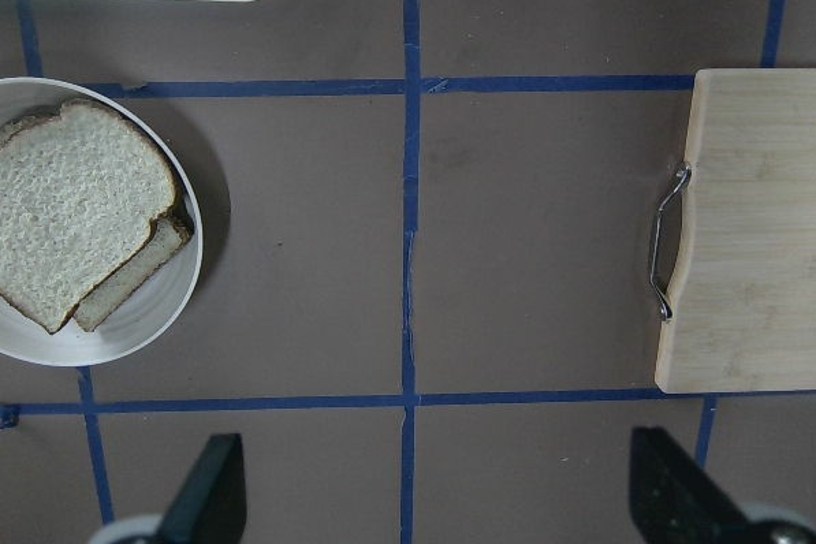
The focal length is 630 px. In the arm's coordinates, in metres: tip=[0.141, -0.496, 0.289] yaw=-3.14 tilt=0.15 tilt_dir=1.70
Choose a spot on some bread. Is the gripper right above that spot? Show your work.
Bread: at (49, 215)
Going straight down, the gripper lands at: (395, 202)
Gap right in the picture ≈ -0.220 m
Gap up in the picture ≈ 0.003 m
Picture right, in the arm's axes = (cos(yaw), sin(yaw)) = (cos(-3.14), sin(-3.14)) = (-1.000, -0.002)
Picture up, in the arm's axes = (-sin(yaw), cos(yaw)) = (0.002, -1.000)
Move = gap right × picture right + gap up × picture up = -0.220 × (-1.000, -0.002) + 0.003 × (0.002, -1.000) = (0.220, -0.003) m
New position = tip + move = (0.141, -0.496) + (0.220, -0.003) = (0.361, -0.499) m
Distance to move = √(0.220² + (-0.003)²) = 0.220 m
Lined up (within 0.02 m)? 0.220 ≥ 0.02, so no
